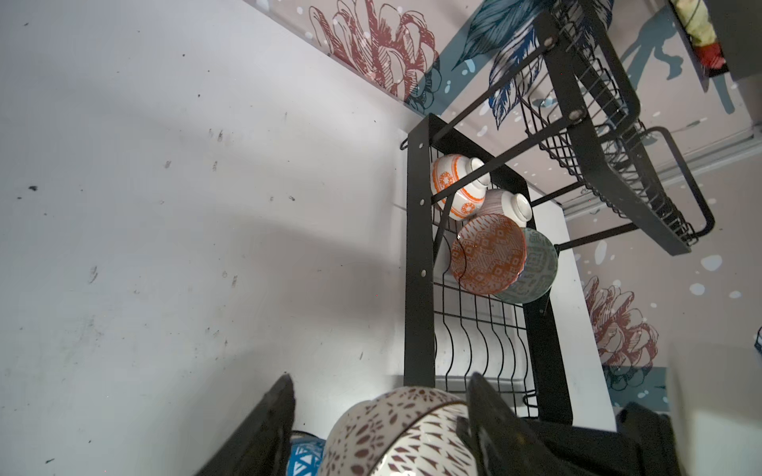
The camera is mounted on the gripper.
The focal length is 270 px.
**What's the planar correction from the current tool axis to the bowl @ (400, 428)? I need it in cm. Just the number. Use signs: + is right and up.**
(1.0, -3.5)

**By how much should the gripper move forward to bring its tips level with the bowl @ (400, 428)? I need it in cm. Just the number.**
0.6

